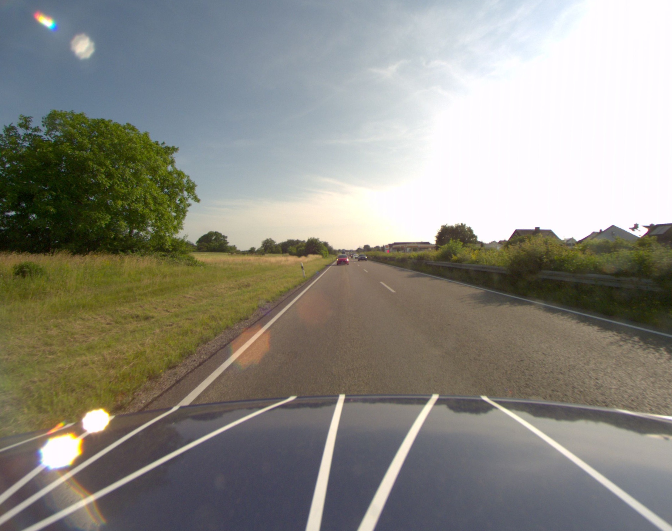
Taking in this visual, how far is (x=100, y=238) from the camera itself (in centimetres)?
1989

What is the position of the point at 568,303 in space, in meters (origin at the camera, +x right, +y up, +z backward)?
(6.46, -1.05, -7.53)

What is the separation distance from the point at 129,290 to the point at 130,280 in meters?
2.52

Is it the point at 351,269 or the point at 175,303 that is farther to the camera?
the point at 351,269

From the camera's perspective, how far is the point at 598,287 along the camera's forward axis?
685 cm

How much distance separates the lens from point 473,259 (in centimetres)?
1554

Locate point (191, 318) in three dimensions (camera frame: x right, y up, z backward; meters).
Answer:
(-4.02, -1.47, -7.87)

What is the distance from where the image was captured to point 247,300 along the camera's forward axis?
9840 mm

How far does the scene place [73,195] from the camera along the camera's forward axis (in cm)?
1803

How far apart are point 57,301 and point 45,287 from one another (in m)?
2.22

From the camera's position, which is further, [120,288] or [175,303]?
[120,288]

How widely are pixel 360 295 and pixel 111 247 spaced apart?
17.9 meters

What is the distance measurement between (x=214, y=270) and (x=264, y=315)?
14509 millimetres

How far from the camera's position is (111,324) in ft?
24.4

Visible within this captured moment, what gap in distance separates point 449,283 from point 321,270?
16.0 meters

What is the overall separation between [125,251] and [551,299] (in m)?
23.5

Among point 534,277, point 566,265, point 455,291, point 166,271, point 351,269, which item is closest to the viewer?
point 566,265

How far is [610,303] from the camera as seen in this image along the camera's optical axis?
6.69 meters

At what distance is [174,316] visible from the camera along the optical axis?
27.3 ft

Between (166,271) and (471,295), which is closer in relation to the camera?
(471,295)

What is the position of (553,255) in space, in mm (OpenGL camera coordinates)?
(7773, 368, -9612)

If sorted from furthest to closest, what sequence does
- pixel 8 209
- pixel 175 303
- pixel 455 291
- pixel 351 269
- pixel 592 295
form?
pixel 351 269 > pixel 8 209 > pixel 455 291 > pixel 175 303 > pixel 592 295

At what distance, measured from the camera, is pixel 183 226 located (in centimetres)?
2187
